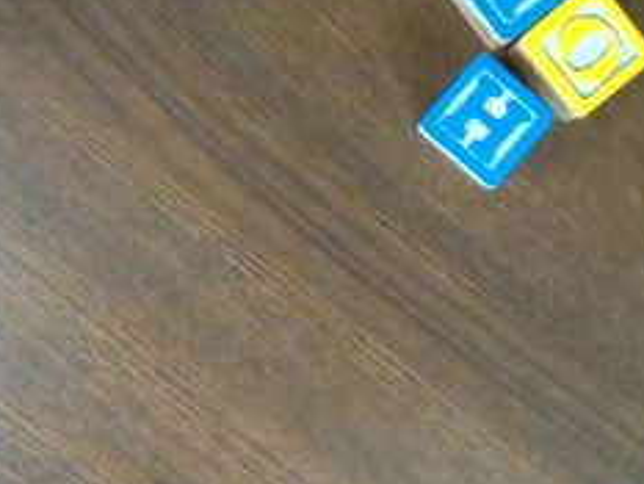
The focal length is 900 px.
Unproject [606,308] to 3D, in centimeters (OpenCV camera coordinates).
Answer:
(9.7, 2.3, 29.8)

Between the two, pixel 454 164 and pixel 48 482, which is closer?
pixel 454 164

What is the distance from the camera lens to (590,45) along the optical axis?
0.261m

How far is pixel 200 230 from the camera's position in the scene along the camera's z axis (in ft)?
1.010

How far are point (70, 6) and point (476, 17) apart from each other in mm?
132

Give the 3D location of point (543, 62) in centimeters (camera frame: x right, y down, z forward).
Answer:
(6.7, -5.4, 26.3)

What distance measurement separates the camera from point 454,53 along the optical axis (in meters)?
0.295

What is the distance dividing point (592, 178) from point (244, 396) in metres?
0.139

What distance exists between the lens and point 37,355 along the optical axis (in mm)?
317

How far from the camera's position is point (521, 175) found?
11.65 inches

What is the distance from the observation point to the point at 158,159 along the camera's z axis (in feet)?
1.006

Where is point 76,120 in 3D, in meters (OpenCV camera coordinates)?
(-0.079, -0.040, 0.308)

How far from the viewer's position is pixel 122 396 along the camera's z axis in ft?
1.035

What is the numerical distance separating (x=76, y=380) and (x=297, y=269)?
0.082 metres

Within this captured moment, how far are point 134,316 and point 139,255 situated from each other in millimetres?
20

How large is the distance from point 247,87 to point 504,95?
87 millimetres

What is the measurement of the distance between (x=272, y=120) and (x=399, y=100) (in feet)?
0.139

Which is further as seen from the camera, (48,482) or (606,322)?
(48,482)

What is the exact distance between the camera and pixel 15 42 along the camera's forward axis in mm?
307

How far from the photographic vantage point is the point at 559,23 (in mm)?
261
